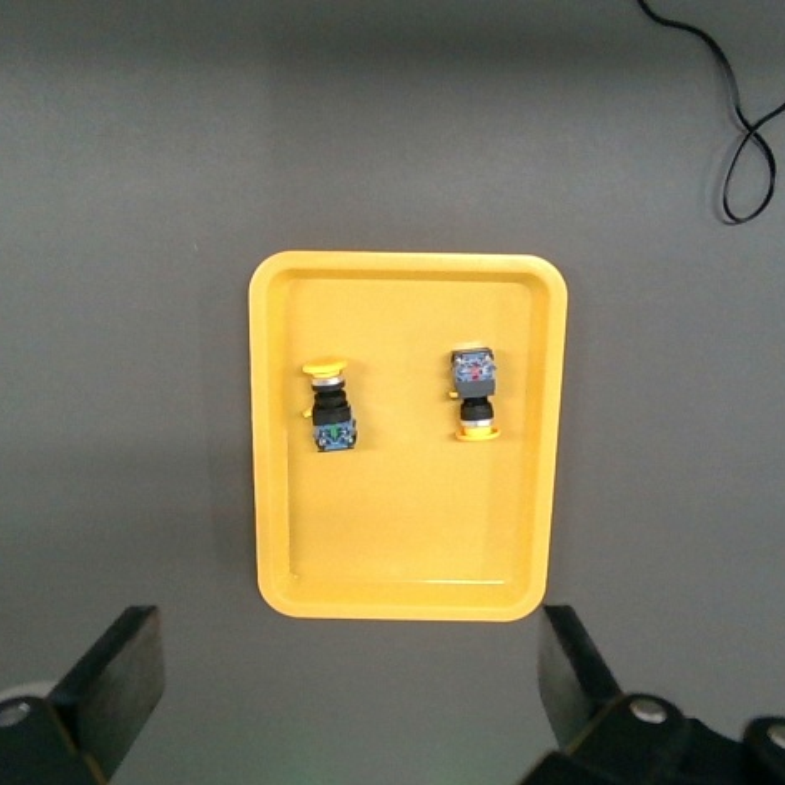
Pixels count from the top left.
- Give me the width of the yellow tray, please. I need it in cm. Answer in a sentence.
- The physical width of the yellow tray comes out to 26.4 centimetres.
